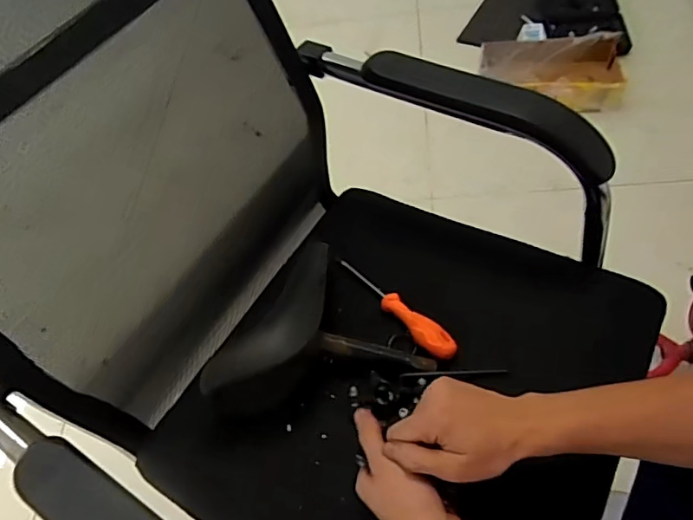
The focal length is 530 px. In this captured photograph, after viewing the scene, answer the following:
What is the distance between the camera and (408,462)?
1.355 feet

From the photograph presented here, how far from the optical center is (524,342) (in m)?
0.626

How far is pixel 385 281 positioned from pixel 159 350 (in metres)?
0.282

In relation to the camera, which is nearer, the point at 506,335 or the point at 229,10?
the point at 229,10

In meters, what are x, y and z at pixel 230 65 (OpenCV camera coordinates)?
(-0.129, -0.217, 0.593)

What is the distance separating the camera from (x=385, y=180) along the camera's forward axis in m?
1.286

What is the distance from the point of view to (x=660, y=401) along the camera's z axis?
422 millimetres

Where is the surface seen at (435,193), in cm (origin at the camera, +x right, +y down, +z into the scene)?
(21.9, -16.3, 131.2)

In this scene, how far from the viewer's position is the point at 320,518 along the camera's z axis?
52.8 cm

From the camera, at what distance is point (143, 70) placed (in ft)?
1.739

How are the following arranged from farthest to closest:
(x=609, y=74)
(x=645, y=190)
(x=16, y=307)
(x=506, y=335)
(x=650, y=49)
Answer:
(x=650, y=49) > (x=609, y=74) > (x=645, y=190) > (x=506, y=335) > (x=16, y=307)

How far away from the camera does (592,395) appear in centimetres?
44.2

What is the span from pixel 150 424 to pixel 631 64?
1.793 m

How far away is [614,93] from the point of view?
1303 mm

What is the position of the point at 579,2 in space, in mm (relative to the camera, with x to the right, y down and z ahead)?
(681, -752, 1554)

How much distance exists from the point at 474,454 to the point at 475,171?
94.6 centimetres

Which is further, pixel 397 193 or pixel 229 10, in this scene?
pixel 397 193

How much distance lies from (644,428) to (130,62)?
1.810 feet

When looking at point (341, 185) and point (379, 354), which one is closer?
point (379, 354)

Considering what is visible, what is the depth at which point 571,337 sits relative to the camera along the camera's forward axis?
615mm

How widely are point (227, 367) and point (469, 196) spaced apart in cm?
92.3

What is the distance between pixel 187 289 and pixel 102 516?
306 millimetres

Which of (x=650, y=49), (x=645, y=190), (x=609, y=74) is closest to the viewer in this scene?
(x=645, y=190)
